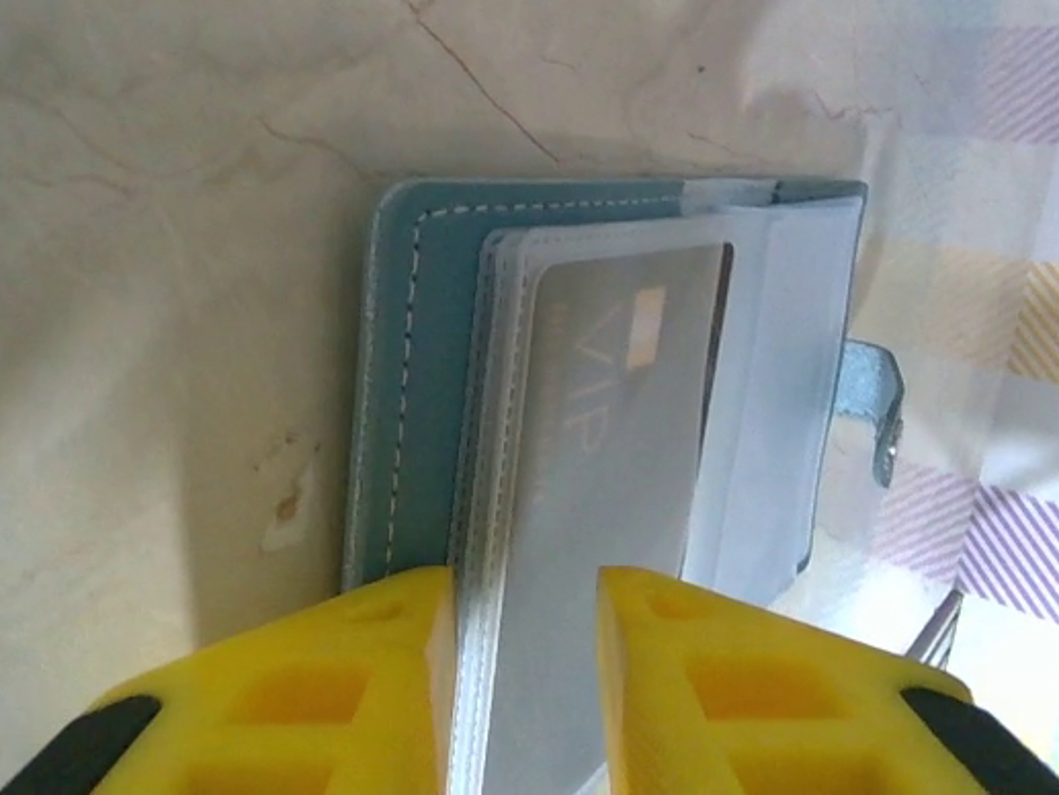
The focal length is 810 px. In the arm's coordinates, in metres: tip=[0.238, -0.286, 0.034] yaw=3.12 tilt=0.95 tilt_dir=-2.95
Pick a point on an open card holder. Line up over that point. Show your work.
Open card holder: at (408, 386)
Spot straight below the gripper: (495, 596)
Error right in the picture: about -0.008 m
Error up in the picture: about 0.028 m
Picture right, in the arm's axes = (cos(yaw), sin(yaw)) = (cos(3.12), sin(3.12)) = (-1.000, 0.022)
Picture up, in the arm's axes = (-sin(yaw), cos(yaw)) = (-0.022, -1.000)
Move = error right * picture right + error up * picture up = -0.008 * (-1.000, 0.022) + 0.028 * (-0.022, -1.000) = (0.007, -0.028) m
Target = tip + move = (0.238, -0.286) + (0.007, -0.028) = (0.245, -0.314) m
Distance to move = sqrt(0.007^2 + (-0.028)^2) = 0.029 m
Lined up before moving (within 0.02 m)? 0.029 >= 0.02, so no
